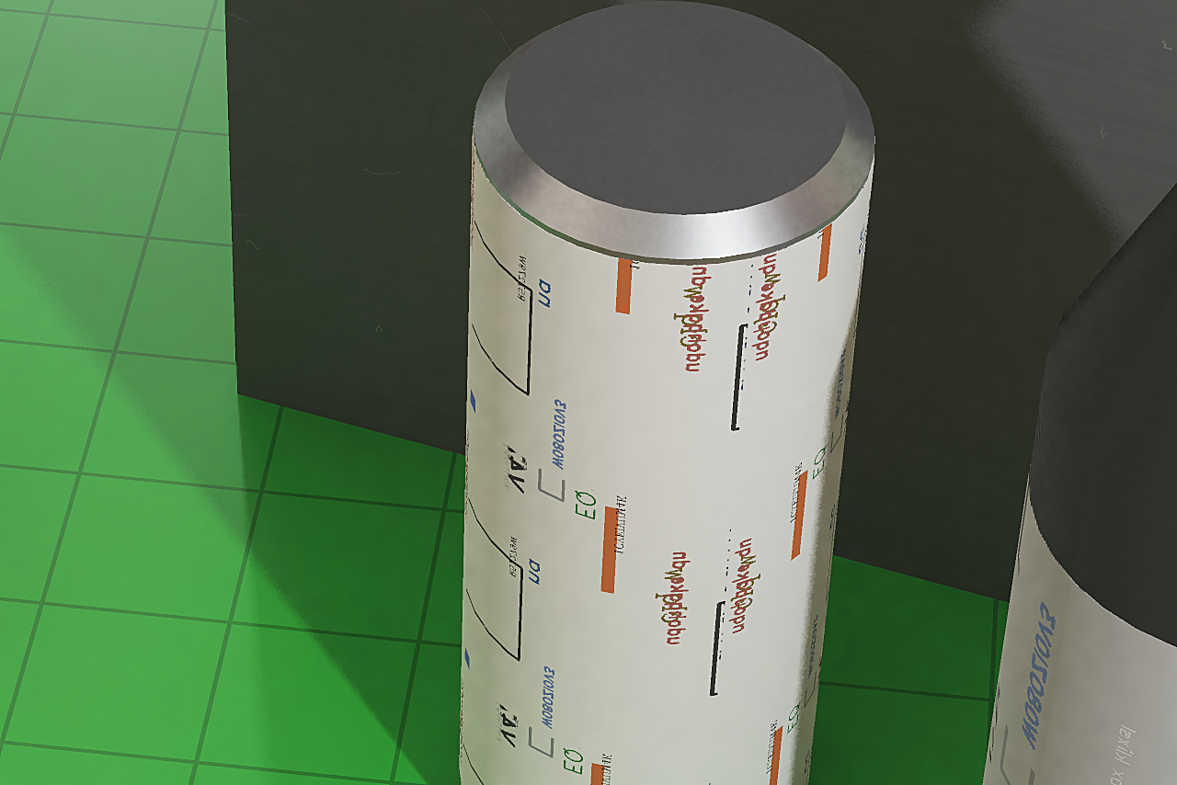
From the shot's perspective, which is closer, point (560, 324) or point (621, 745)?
point (560, 324)

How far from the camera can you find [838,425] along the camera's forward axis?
1.858 feet

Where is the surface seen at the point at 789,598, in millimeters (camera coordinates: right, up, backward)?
(28, -29, -578)

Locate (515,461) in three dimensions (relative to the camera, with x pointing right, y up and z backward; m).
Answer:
(-0.010, -0.009, -0.560)

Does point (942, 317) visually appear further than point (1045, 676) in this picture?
Yes

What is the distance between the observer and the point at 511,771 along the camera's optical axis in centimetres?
60.1

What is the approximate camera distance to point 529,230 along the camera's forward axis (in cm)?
53.2

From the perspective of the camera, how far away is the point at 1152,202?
0.60 m

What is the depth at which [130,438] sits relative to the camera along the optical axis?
0.69 metres

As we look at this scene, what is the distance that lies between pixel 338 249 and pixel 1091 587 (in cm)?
19.3

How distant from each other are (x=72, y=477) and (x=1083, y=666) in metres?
0.22

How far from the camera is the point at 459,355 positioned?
0.67m

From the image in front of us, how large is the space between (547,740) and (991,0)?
12.3cm

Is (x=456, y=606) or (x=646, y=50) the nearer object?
(x=646, y=50)

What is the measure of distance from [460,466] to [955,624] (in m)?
0.09

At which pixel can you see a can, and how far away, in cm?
(657, 397), 54.1 cm

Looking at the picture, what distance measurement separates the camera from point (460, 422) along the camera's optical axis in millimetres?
681

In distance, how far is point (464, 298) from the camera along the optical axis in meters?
0.66
